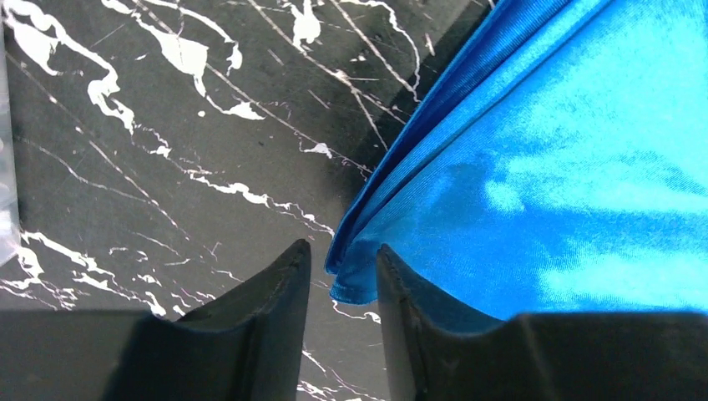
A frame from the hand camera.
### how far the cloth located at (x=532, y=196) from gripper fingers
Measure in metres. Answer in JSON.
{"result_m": 0.079}

